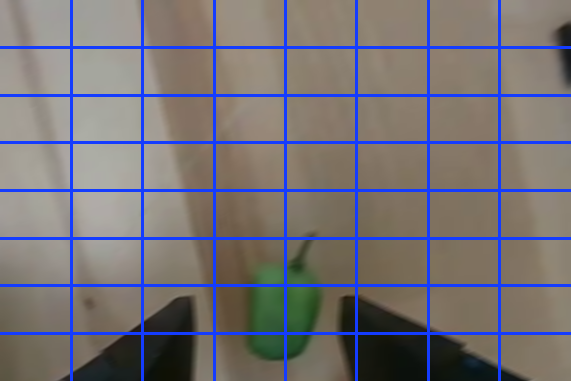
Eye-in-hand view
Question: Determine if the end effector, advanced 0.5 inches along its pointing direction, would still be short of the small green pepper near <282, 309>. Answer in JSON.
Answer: {"value": true}

